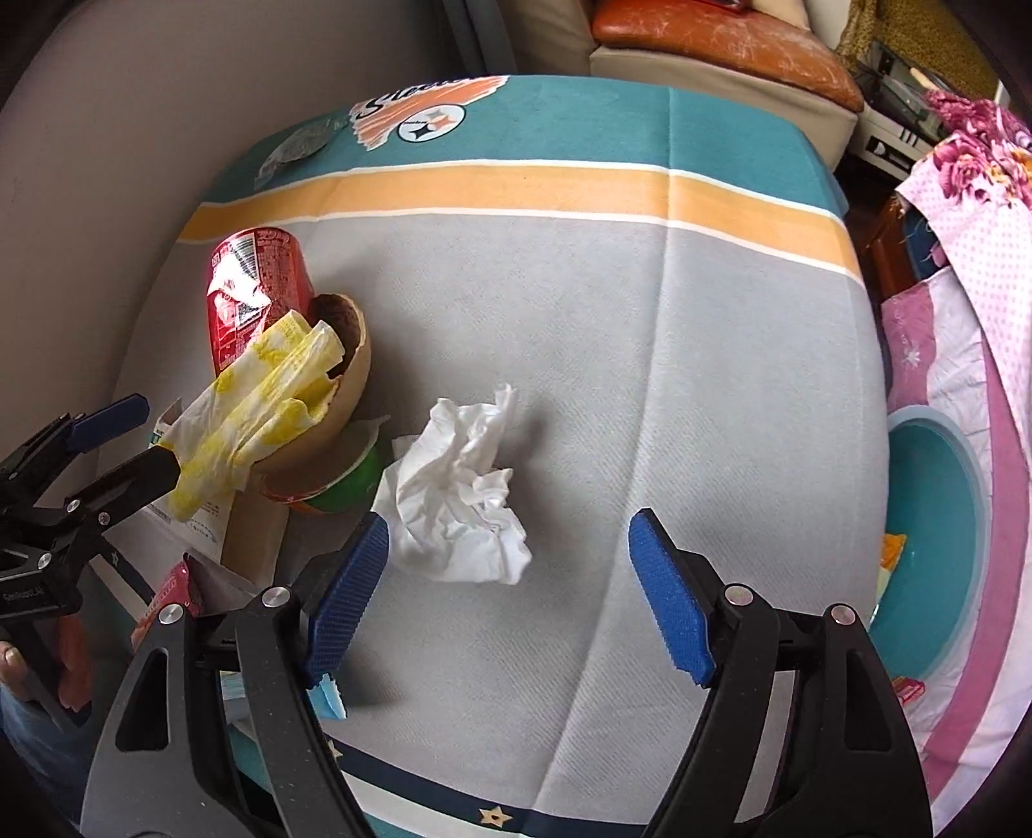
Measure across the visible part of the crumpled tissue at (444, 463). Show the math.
Real span ~ 6.6 cm
Endpoints: (438, 399), (457, 582)
Apparent span = sqrt((457 - 438)**2 + (582 - 399)**2) = 184 px
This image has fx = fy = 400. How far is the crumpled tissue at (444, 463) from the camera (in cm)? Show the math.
Distance = focal length * real span / apparent span = 400 * 6.6 / 184 = 14.3 cm
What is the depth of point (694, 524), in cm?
14.5
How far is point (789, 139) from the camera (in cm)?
20.0
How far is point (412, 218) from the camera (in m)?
0.226
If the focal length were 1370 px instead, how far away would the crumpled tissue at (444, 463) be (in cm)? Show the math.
Distance = focal length * real span / apparent span = 1370 * 6.6 / 184 = 49.1 cm
